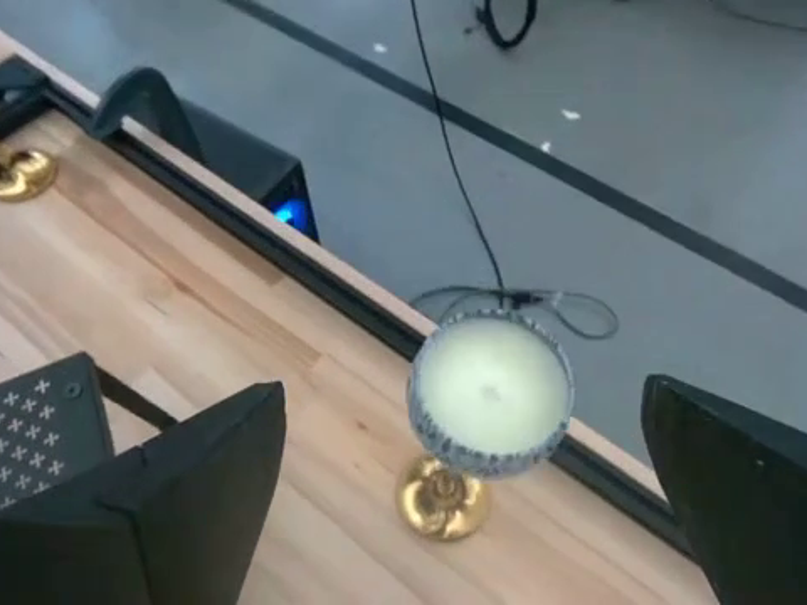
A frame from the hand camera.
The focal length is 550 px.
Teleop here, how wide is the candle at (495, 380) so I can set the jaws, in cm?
Best guess: 5.4 cm.
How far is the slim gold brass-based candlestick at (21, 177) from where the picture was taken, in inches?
I'd estimate 21.0 in.
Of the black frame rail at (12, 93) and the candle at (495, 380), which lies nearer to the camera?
The candle is the nearer one.
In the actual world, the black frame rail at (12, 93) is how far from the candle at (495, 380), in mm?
That's roughly 649 mm.
